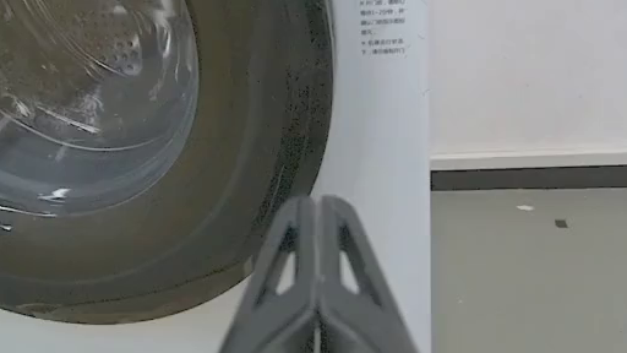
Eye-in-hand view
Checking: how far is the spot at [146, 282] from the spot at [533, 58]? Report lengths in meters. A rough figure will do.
0.68 m.

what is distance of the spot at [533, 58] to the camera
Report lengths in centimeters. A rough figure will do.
91 cm.

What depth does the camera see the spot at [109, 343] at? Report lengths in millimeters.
600 mm.

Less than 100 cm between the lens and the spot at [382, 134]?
Yep.

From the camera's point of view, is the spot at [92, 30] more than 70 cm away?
Nope.

